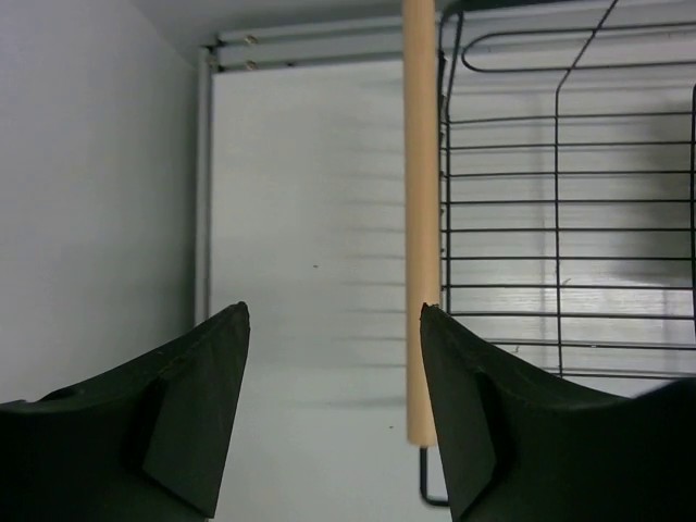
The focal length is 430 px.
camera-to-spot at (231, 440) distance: 43.8cm
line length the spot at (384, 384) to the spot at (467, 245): 15.9cm
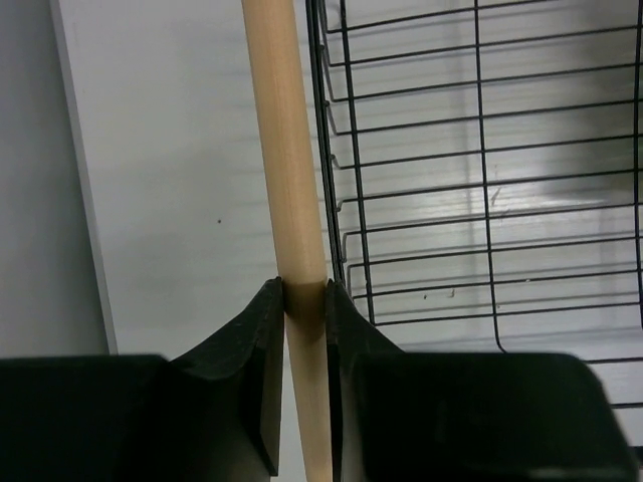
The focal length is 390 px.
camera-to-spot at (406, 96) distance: 32.3cm
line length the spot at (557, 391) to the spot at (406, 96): 32.2cm
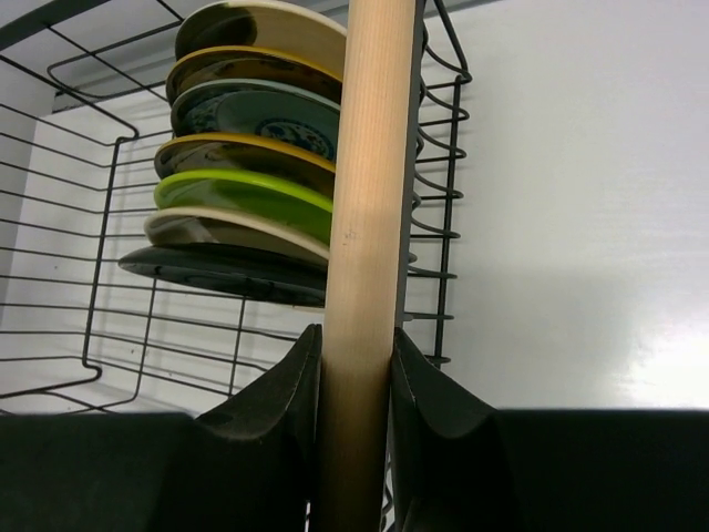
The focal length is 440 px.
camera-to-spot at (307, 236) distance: 22.1cm
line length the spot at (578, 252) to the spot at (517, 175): 6.5cm
